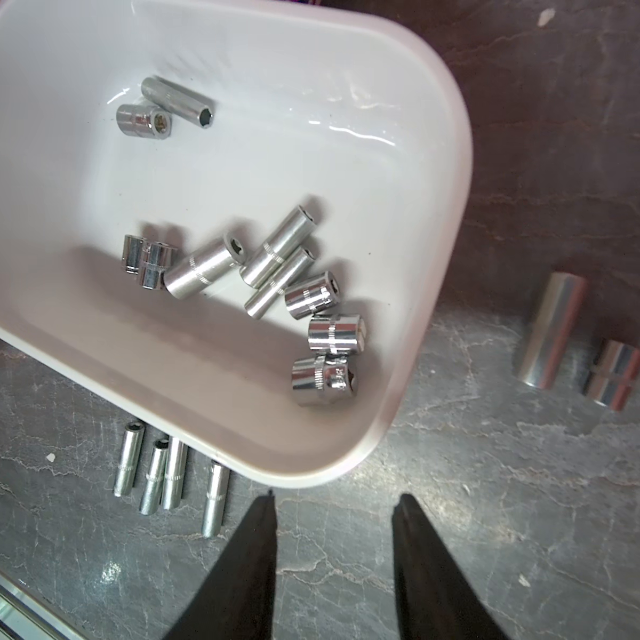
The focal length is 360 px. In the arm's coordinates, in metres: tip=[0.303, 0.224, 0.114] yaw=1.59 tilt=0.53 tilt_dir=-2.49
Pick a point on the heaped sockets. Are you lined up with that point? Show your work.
Heaped sockets: pixel (262, 273)
Where the gripper would land: (365, 460)
Error right in the picture ≈ -0.072 m
Error up in the picture ≈ 0.067 m
Picture right, in the arm's axes = (cos(yaw), sin(yaw)) = (cos(1.59), sin(1.59)) = (-0.019, 1.000)
Picture up, in the arm's axes = (-sin(yaw), cos(yaw)) = (-1.000, -0.019)
Move = error right × picture right + error up × picture up = -0.072 × (-0.019, 1.000) + 0.067 × (-1.000, -0.019) = (-0.066, -0.073) m
Target = tip + move = (0.303, 0.224) + (-0.066, -0.073) = (0.237, 0.151) m
Length of the move = √((-0.066)² + (-0.073)²) = 0.098 m
Lined up (within 0.02 m)? 0.098 ≥ 0.02, so no
